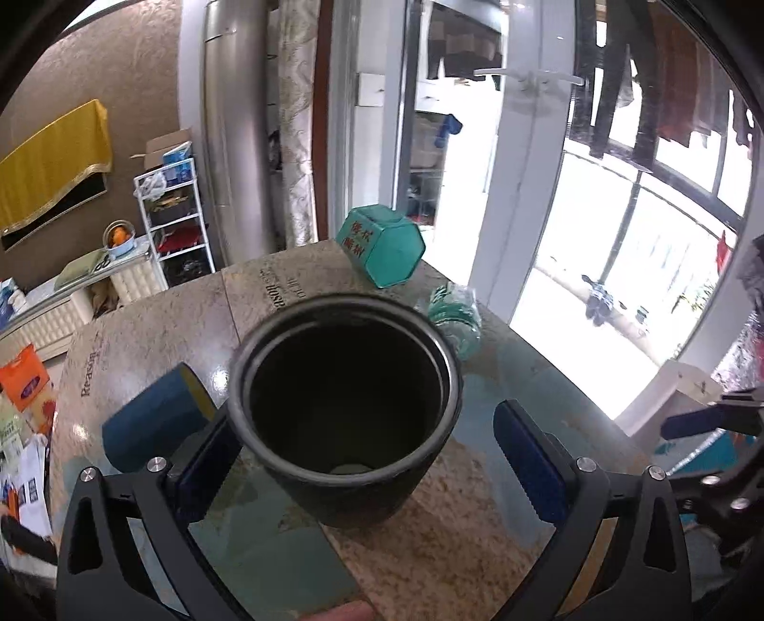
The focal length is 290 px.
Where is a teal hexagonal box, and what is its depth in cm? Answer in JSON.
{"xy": [380, 240], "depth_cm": 37.9}
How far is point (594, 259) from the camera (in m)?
1.821
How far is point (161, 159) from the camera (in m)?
1.049
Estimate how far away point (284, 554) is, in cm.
16.5
